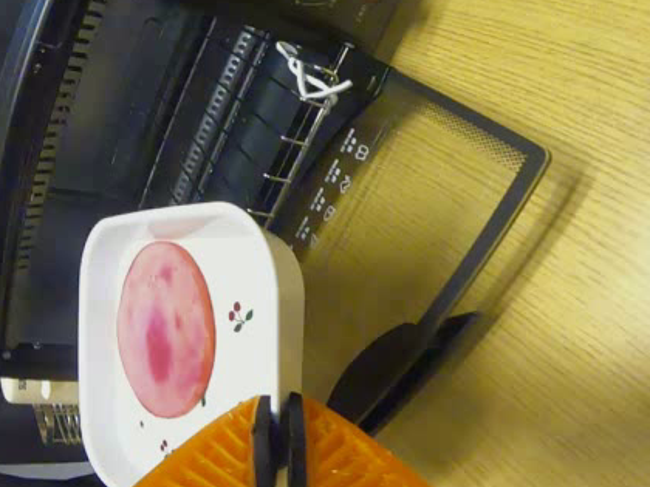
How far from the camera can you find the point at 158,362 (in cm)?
19.6

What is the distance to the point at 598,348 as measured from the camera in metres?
0.17

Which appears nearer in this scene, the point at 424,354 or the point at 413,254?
the point at 424,354

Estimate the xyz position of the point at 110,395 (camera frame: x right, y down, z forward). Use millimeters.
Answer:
(-101, 87, 216)

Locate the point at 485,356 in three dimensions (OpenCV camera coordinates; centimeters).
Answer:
(7.1, 5.9, 20.9)

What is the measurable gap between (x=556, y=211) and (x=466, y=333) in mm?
69

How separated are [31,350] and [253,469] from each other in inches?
8.43

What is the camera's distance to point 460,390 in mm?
215

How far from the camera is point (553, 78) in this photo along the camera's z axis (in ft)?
0.65

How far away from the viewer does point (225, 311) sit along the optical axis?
0.18 metres

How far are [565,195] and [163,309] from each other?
0.578 feet

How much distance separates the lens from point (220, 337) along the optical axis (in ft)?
0.58

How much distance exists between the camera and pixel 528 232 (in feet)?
0.67

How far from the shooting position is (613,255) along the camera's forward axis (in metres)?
0.17

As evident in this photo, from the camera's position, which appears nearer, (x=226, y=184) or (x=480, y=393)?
(x=480, y=393)

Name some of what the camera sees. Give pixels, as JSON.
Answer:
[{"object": "white square plate", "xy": [256, 313]}, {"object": "wire rack", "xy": [256, 119]}, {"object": "black toaster oven", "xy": [155, 96]}]

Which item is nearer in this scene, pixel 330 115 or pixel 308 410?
pixel 308 410

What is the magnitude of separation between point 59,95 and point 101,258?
0.294 ft
